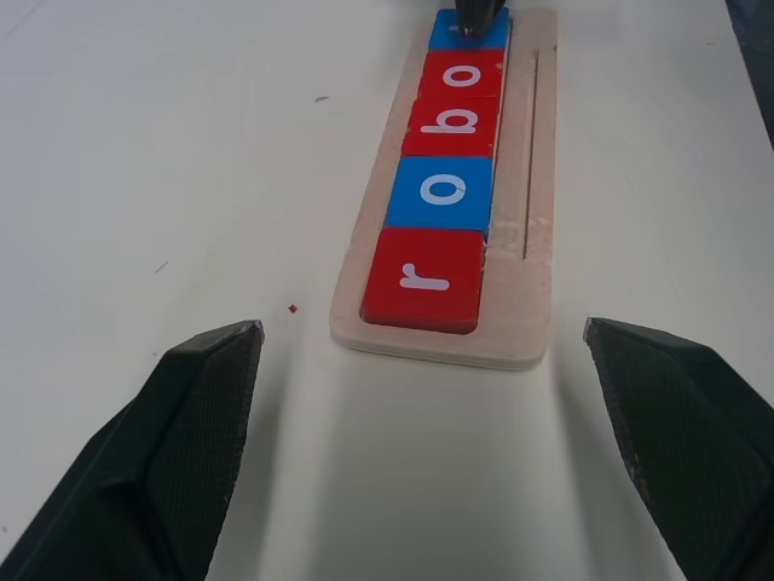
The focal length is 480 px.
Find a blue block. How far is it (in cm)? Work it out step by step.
Location: (439, 193)
Endpoints: (393, 186), (491, 197)
Span in the image = sqrt((491 - 393)^2 + (197 - 186)^2) = 99 px
True span: about 2.9 cm
Distance from the camera = focal length * true span / span in the image = 480 * 2.9 / 99 = 14.1 cm
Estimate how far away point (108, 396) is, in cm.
12.9
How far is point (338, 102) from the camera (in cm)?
18.7
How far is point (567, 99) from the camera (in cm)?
16.8
